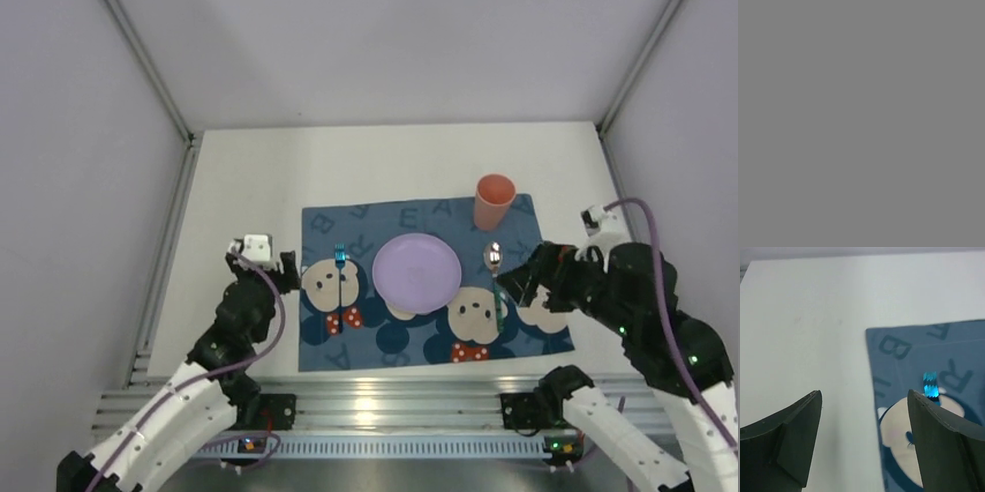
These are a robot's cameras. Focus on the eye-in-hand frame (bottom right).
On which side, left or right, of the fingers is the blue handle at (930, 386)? Right, that's it.
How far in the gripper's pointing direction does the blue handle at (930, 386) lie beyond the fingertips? 10.9 centimetres or so.
